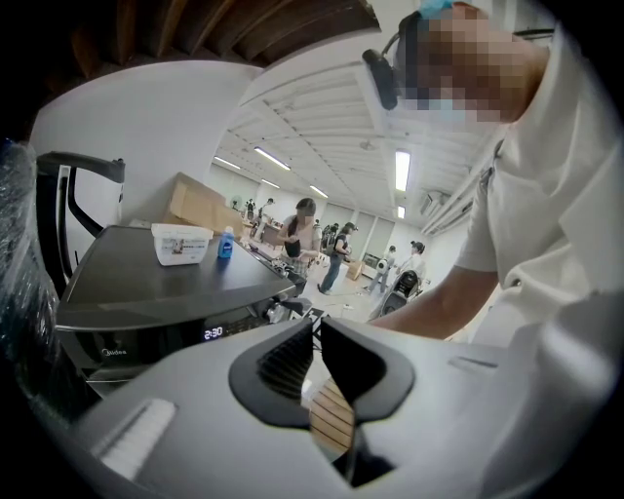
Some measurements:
Depth estimate for the spot at pixel (344, 206), please.
=> 4.79 metres
Please determine how far apart the spot at pixel (273, 147) and the spot at pixel (207, 322) are.
=> 4.38 metres
What depth does the camera see the spot at pixel (366, 202) at?
=> 4.66 metres
the spot at pixel (253, 297) or the spot at pixel (207, 322) nearer to camera
=> the spot at pixel (207, 322)
Tell me how far into the scene the spot at pixel (248, 210) sits, measured from the camera.
=> 4.44 metres
Report the depth value at the spot at pixel (273, 147).
=> 3.46 metres
What is the distance between the camera and the spot at pixel (279, 147)?
=> 3.37 metres
